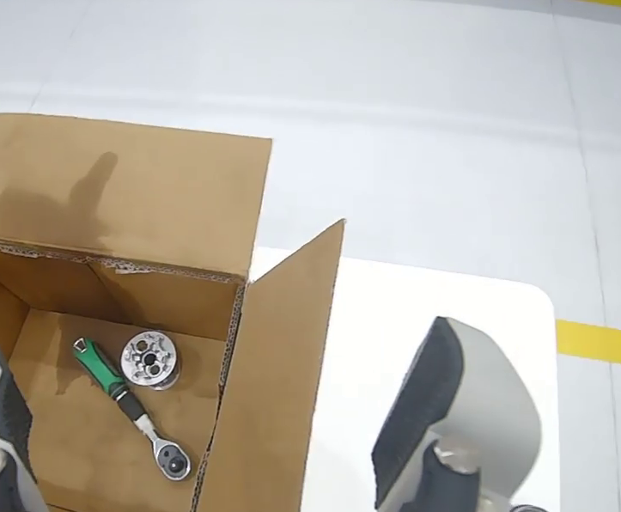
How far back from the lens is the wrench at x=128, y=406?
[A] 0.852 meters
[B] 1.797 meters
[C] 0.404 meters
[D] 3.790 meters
C
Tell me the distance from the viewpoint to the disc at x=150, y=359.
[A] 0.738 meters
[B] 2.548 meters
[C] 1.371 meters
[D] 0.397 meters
D
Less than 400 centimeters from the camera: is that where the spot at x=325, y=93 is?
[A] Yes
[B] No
A
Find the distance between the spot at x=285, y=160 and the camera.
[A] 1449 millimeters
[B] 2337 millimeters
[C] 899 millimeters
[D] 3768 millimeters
A
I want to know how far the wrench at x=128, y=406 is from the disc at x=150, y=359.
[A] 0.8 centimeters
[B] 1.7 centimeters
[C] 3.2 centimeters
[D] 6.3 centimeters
D
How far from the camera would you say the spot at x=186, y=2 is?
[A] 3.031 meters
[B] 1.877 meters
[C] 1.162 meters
B
